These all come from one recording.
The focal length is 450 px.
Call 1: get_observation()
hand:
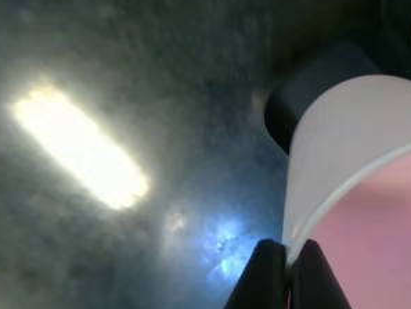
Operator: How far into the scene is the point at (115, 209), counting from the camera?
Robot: The depth is 30.6cm.
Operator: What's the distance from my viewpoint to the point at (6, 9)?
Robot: Somewhere near 28.5cm.
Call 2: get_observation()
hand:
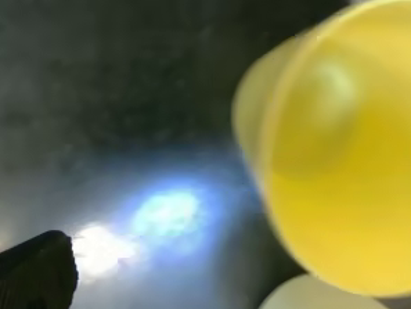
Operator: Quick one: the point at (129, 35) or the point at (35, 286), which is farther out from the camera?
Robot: the point at (129, 35)
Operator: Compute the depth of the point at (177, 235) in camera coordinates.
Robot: Approximately 20.3cm.
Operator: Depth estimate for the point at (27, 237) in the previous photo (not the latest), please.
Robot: The depth is 31.2cm.
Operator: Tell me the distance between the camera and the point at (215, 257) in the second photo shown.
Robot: 20.9cm from the camera.
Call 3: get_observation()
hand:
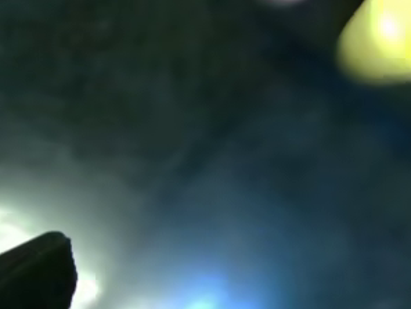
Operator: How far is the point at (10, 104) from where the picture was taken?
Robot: Roughly 34.1cm.
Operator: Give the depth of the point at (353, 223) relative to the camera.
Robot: 36.5cm.
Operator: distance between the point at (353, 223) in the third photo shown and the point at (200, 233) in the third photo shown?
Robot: Roughly 12.8cm in a straight line.
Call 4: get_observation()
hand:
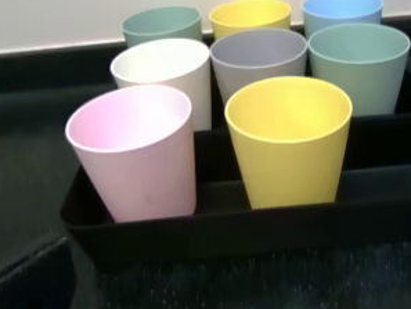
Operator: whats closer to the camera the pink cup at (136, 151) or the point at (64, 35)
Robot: It looks like the pink cup at (136, 151) is nearer.
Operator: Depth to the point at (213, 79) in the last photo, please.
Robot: 40.6cm, roughly.
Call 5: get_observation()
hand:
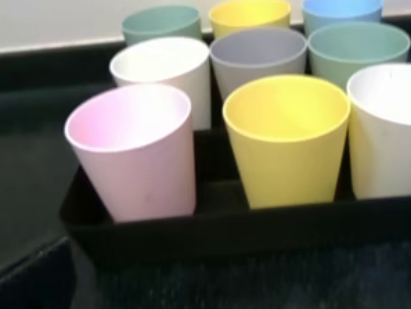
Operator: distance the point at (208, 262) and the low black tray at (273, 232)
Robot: The distance is about 5.3cm.
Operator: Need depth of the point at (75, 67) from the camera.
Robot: Estimated at 57.5cm.
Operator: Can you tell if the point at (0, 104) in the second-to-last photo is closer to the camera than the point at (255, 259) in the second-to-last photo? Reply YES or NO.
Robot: NO
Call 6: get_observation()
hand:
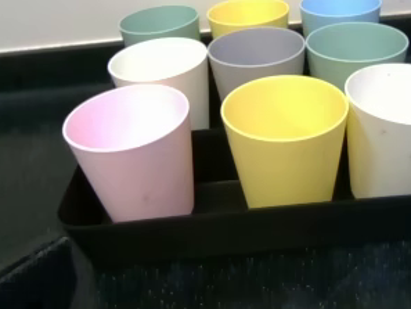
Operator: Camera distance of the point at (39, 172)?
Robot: Somewhere near 43.8cm.
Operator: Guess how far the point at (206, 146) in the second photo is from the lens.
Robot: Somewhere near 19.7cm.
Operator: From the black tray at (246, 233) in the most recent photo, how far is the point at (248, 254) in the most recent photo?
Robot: I get 2.5cm.
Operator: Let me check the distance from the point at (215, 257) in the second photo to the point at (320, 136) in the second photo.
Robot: approx 7.3cm
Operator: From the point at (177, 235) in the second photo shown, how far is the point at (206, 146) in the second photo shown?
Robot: 4.1cm or so.
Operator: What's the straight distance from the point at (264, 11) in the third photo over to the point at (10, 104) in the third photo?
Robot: Close to 20.8cm.
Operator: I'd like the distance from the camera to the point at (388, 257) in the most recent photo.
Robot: About 29.3cm.
